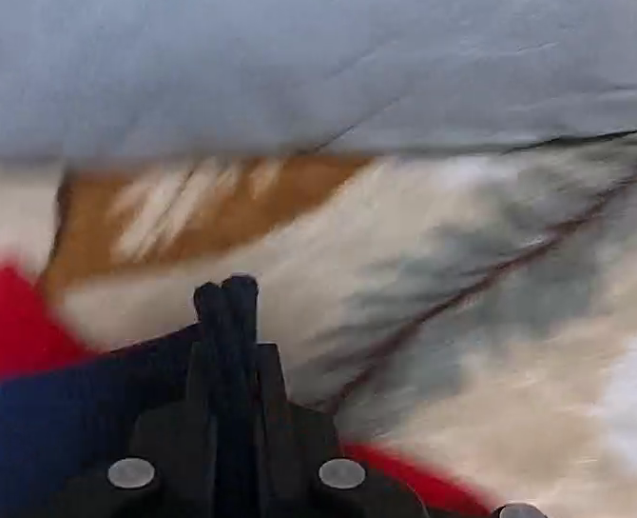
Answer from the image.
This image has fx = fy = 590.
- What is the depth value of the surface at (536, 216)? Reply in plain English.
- In camera coordinates, the surface at (536, 216) has a depth of 7.6 inches.
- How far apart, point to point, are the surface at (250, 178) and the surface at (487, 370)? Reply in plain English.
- The direct distance between the surface at (250, 178) and the surface at (487, 370) works out to 4.2 inches.
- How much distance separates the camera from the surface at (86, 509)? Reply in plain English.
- The surface at (86, 509) has a depth from the camera of 2.6 inches.
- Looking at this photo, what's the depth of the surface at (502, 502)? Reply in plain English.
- By my estimate, the surface at (502, 502) is 5.8 inches from the camera.
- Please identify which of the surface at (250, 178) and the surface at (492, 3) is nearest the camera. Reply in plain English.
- Of the surface at (250, 178) and the surface at (492, 3), the shallower in depth is the surface at (492, 3).
